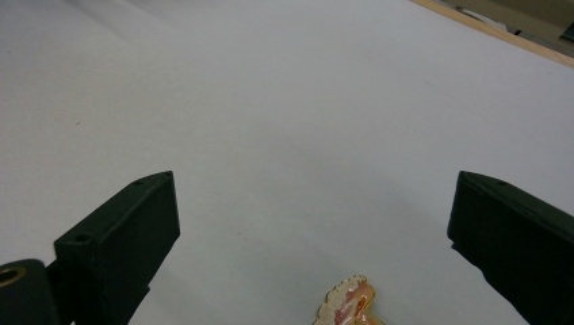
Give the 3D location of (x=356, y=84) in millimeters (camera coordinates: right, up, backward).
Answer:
(54, 60, -227)

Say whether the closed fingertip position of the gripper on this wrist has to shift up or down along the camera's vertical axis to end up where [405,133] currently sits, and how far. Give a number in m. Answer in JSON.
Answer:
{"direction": "up", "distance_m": 0.026}

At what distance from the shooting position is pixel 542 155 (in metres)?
0.21

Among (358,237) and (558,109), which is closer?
(358,237)

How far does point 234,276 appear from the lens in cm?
12.7

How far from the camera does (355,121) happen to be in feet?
0.66

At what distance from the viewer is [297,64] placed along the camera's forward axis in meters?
0.23

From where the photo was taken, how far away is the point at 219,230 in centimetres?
13.9

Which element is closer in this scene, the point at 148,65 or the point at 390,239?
the point at 390,239

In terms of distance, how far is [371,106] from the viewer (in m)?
0.21

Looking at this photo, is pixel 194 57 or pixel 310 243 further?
pixel 194 57

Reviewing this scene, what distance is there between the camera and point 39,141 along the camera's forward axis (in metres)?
0.15

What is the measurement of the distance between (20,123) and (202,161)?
101 mm

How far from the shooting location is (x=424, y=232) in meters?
0.15

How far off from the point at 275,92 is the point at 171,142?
0.08 meters

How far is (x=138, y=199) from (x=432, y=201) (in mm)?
153

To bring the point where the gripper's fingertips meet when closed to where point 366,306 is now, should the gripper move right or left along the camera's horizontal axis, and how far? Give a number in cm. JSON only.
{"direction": "right", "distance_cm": 2.3}

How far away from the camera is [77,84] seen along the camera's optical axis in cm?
18.4

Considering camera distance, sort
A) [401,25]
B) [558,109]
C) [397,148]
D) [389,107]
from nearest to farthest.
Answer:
[397,148] < [389,107] < [558,109] < [401,25]

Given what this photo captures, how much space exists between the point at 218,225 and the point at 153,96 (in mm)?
101

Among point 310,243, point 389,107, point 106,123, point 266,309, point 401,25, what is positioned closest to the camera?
point 266,309

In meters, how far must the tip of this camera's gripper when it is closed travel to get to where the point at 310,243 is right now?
0.04

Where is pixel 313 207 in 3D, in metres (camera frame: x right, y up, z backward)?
(0.014, -0.024, -0.154)

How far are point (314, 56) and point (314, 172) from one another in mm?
120

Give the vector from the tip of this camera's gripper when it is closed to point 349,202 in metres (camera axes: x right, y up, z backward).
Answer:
(0.025, -0.015, -0.046)

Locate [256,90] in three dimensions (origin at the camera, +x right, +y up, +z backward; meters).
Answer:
(-0.021, 0.050, -0.206)

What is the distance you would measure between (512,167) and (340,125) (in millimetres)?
118
